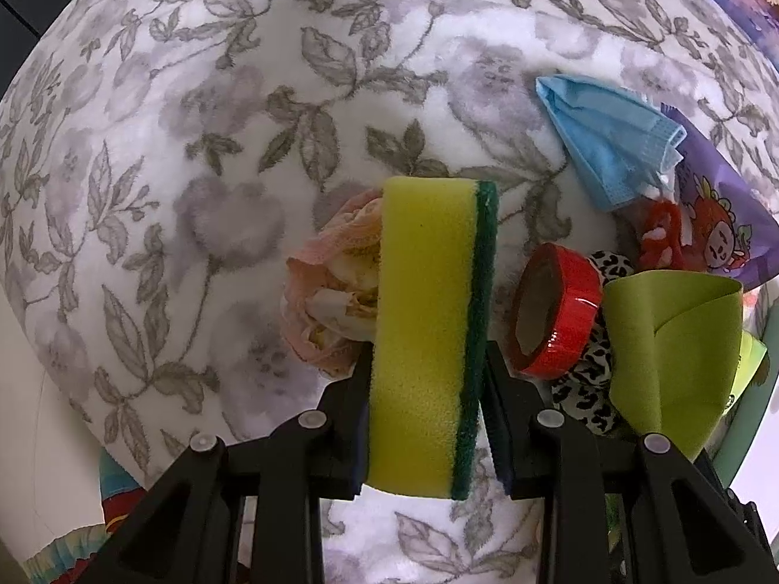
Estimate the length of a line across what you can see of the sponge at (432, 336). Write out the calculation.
Actual size ≈ 2.7 cm
Edges: (375, 333), (485, 340)
Size in the image = √((485 - 375)² + (340 - 333)²) = 110 px
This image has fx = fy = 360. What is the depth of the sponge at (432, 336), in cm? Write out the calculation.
Distance from the camera = focal length · actual size / size in the image = 360 · 2.7 / 110 = 8.8 cm
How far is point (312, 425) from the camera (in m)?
0.07
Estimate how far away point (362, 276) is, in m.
0.11
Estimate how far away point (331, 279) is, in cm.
11.5
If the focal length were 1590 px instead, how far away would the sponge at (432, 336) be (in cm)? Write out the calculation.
Distance from the camera = focal length · actual size / size in the image = 1590 · 2.7 / 110 = 39.0 cm
